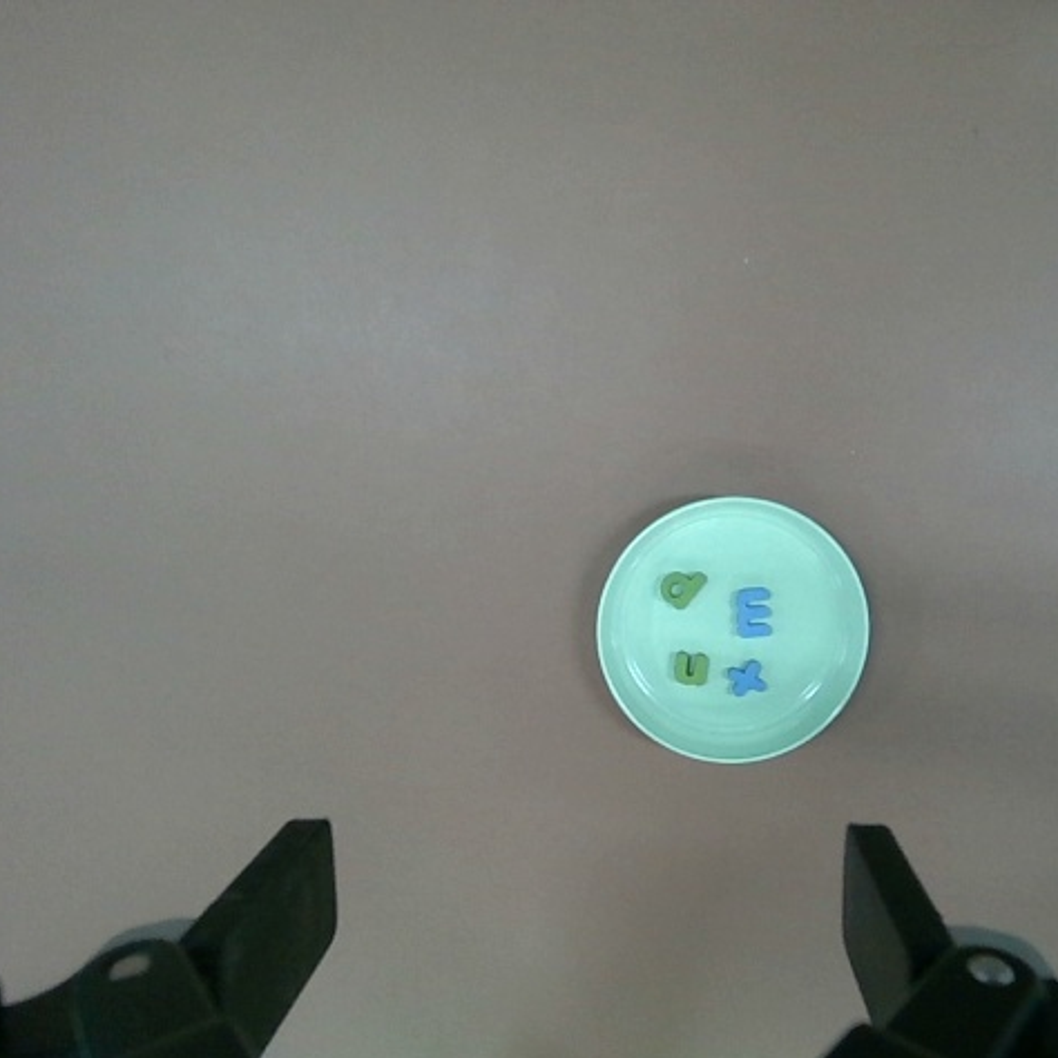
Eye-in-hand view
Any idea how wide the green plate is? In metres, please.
0.201m

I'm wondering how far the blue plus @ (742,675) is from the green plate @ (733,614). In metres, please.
0.047m

